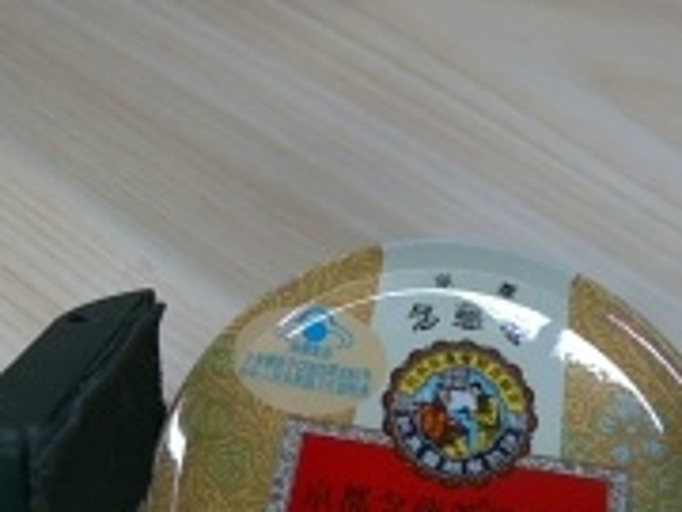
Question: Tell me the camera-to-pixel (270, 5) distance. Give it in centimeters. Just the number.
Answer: 16.5

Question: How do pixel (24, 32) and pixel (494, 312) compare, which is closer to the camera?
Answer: pixel (494, 312)

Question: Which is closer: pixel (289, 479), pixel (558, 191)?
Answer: pixel (289, 479)

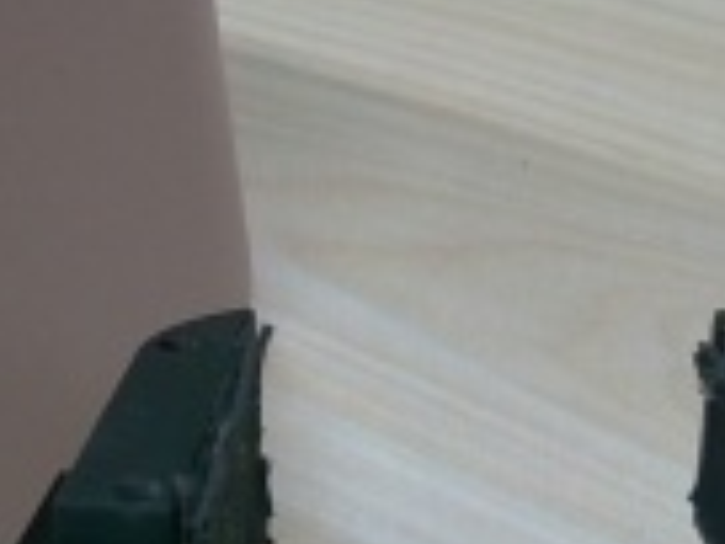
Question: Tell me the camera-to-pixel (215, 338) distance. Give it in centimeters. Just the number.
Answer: 9.7

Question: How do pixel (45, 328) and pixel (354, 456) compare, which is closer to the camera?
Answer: pixel (45, 328)

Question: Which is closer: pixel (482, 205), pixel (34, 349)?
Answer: pixel (34, 349)

